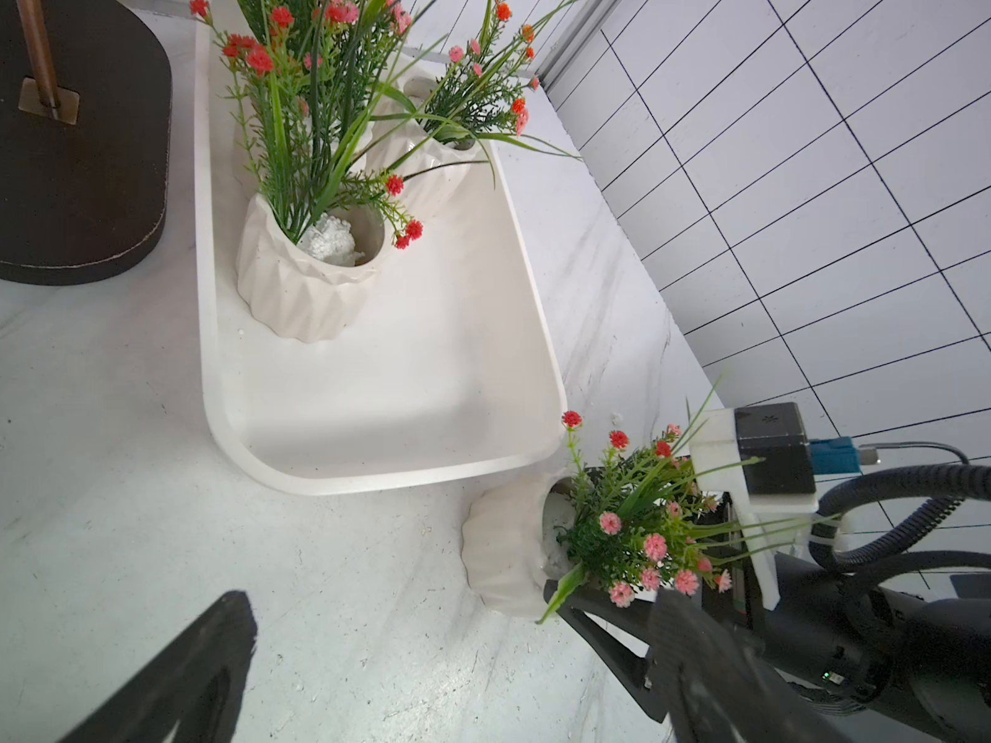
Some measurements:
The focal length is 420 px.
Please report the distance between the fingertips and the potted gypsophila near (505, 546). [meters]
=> It's 0.196 m.
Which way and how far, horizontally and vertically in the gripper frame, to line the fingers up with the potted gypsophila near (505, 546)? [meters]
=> It's 0.043 m to the right and 0.134 m down.
